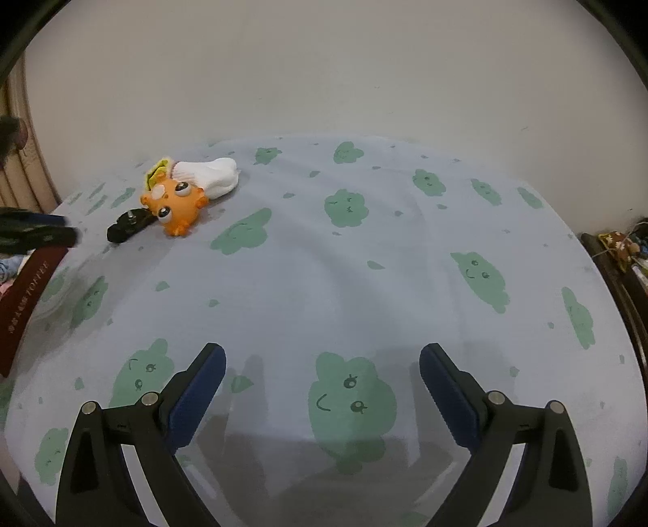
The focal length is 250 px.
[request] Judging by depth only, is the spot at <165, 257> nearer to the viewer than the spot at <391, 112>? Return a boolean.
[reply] True
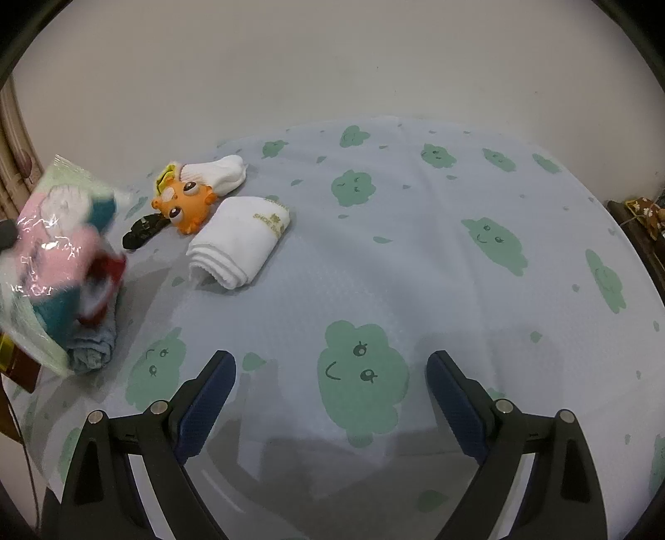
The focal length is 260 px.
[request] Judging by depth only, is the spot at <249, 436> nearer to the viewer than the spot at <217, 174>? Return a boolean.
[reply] True
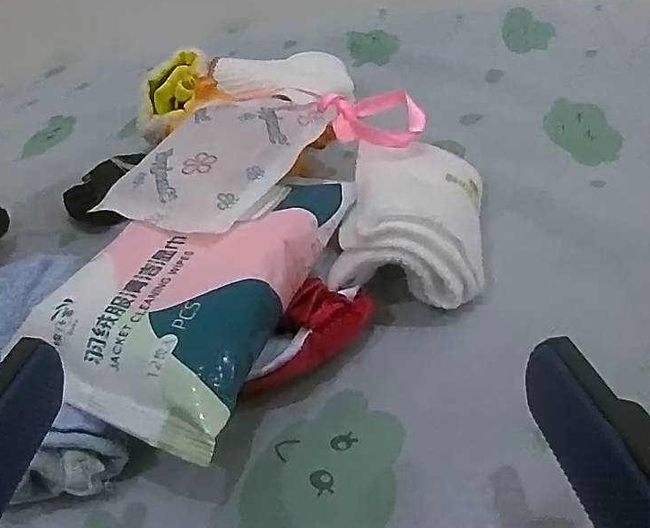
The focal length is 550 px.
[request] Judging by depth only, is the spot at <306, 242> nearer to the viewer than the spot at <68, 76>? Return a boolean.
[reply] True
